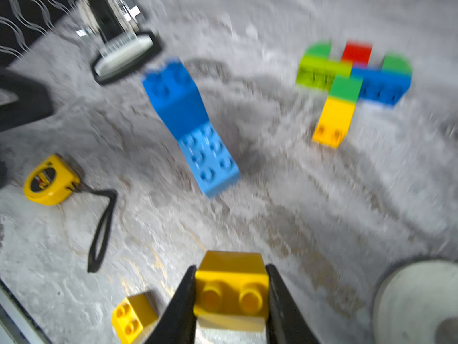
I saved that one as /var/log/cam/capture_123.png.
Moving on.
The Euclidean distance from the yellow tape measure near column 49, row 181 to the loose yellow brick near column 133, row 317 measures one hundred ninety-eight millimetres.
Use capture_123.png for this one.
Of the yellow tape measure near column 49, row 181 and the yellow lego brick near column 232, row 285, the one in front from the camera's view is the yellow lego brick.
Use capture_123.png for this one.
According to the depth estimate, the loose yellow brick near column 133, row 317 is one hundred eighty-one millimetres from the camera.
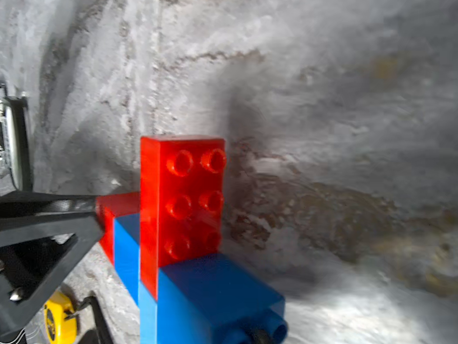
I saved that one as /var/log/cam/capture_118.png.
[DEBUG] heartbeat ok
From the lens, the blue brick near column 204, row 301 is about one hundred millimetres away.
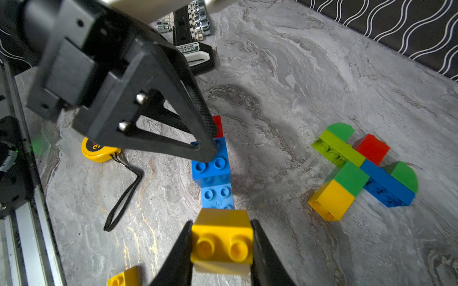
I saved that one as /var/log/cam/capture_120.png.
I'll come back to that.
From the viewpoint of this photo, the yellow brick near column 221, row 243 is eighty millimetres away.
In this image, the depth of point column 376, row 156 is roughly two hundred thirty millimetres.
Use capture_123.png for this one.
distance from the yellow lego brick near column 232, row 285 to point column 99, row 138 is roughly three hundred sixteen millimetres
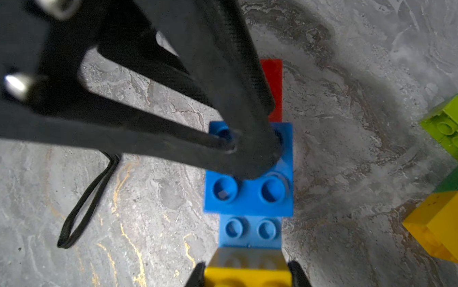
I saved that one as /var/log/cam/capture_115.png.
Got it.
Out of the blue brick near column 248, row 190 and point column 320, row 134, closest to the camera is the blue brick near column 248, row 190.
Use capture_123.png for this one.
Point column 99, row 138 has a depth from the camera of three hundred four millimetres.
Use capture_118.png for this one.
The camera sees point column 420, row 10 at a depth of one hundred millimetres.
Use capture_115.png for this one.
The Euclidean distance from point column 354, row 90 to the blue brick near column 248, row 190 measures one hundred eighty-nine millimetres.
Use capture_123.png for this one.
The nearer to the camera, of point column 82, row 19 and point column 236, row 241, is point column 236, row 241.
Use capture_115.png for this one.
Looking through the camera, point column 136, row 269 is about two hundred nine millimetres away.
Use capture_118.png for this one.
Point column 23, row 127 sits three hundred fifty-one millimetres from the camera.
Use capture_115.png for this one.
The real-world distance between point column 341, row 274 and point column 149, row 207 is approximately one hundred seventy-nine millimetres.
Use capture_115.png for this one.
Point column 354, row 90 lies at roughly two hundred twenty-two millimetres from the camera.
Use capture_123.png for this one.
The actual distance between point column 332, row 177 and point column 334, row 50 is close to two hundred one millimetres.
